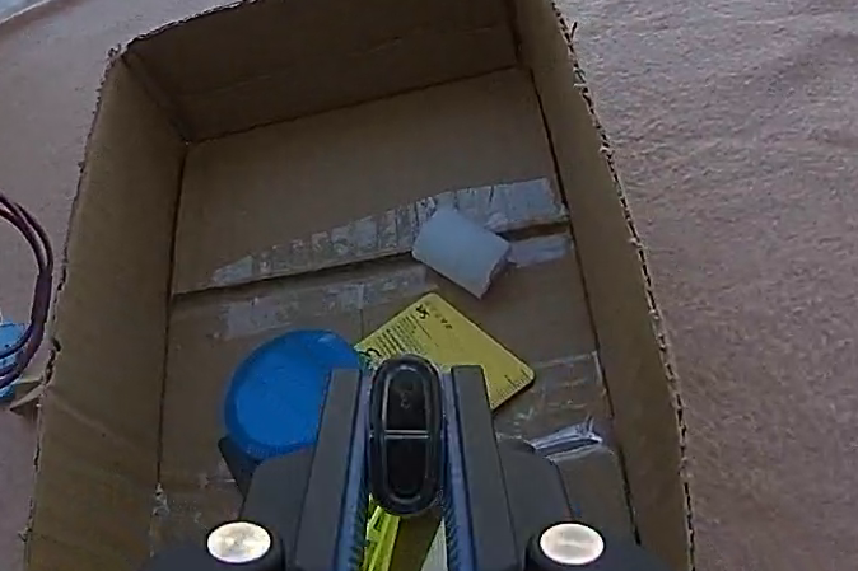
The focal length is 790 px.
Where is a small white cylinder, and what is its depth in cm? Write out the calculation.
Position in the image: (461, 254)
Opposite edges: (421, 223), (498, 274)
Apparent span = √((498 − 421)² + (274 − 223)²) = 92 px
Real span ≈ 3.3 cm
Depth = focal length × real span / apparent span = 790 × 3.3 / 92 = 28.3 cm
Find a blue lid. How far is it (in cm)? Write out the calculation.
Position in the image: (287, 388)
Opposite edges: (244, 453), (322, 330)
Apparent span = √((322 − 244)² + (453 − 330)²) = 146 px
Real span ≈ 4.7 cm
Depth = focal length × real span / apparent span = 790 × 4.7 / 146 = 25.4 cm
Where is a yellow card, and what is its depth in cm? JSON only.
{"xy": [452, 343], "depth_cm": 25.4}
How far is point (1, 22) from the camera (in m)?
0.461
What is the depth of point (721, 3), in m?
0.316
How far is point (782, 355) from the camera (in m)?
0.225
